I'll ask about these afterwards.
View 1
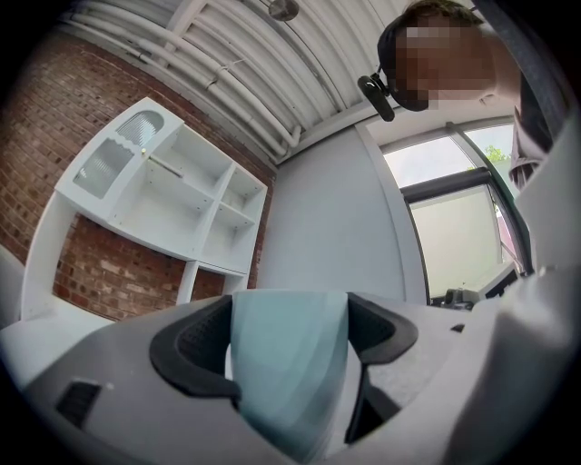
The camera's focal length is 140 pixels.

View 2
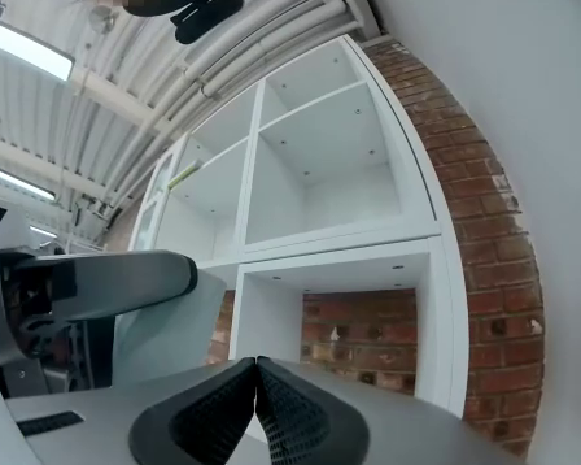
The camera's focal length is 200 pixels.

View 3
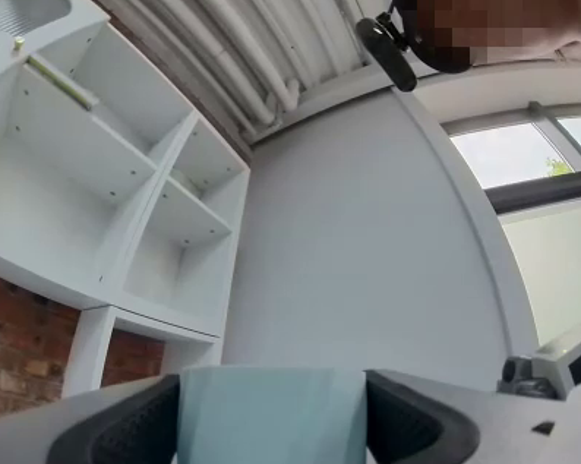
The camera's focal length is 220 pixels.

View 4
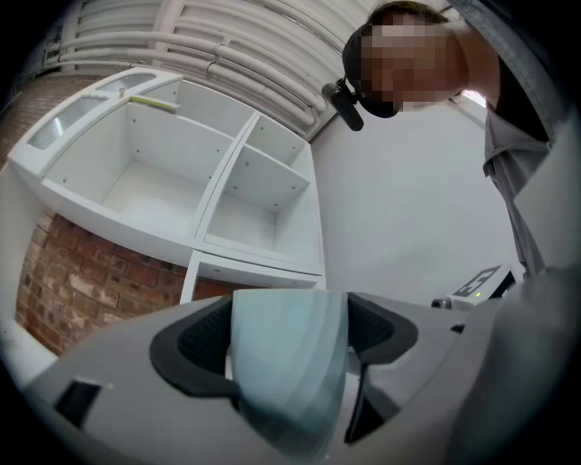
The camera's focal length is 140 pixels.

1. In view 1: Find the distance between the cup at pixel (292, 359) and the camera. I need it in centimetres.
About 6.2 centimetres from the camera.
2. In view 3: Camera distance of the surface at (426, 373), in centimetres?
Close to 49.9 centimetres.
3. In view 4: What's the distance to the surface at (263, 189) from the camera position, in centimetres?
48.3 centimetres from the camera.
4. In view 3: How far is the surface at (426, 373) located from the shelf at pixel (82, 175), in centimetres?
My estimate is 109.4 centimetres.
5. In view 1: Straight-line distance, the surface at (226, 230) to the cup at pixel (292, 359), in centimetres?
Somewhere around 98.1 centimetres.
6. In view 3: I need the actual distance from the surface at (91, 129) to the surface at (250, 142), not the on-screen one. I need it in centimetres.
It comes to 122.6 centimetres.
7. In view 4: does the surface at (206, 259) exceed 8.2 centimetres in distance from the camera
yes
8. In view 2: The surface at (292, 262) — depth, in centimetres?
25.2 centimetres from the camera.
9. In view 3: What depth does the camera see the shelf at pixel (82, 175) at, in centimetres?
Roughly 44.5 centimetres.
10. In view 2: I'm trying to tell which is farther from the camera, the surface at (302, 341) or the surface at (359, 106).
The surface at (302, 341) is further.
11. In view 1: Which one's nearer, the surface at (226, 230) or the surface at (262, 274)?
The surface at (226, 230), it seems.
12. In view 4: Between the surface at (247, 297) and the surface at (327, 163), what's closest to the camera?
The surface at (247, 297) is closer to the camera.
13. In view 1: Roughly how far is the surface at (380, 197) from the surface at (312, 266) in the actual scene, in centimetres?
They're about 61.8 centimetres apart.
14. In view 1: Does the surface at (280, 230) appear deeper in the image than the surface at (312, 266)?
yes
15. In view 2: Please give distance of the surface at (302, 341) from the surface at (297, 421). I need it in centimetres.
Around 50.6 centimetres, point to point.
